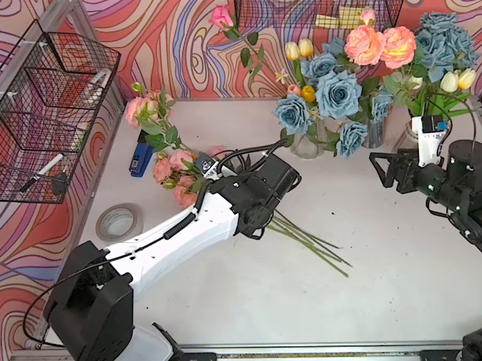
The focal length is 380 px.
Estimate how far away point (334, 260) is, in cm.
89.6
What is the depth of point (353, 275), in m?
0.871
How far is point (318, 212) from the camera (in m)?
0.977
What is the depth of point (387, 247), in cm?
91.4
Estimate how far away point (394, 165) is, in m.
0.687
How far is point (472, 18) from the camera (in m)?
1.054
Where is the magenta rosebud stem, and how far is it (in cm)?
(221, 17), 83.6 cm
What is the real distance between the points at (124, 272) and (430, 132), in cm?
52.4
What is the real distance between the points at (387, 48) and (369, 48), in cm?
4.2
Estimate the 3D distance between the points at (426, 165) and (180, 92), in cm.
83.8
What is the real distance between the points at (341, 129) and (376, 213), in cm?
31.7
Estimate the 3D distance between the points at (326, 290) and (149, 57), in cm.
81.3
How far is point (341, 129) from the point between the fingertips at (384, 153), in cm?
10.3
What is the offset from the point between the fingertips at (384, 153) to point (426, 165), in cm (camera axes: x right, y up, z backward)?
5.1, -1.7, 9.6
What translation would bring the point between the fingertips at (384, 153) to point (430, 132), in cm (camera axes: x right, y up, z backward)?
5.3, 4.1, 11.1
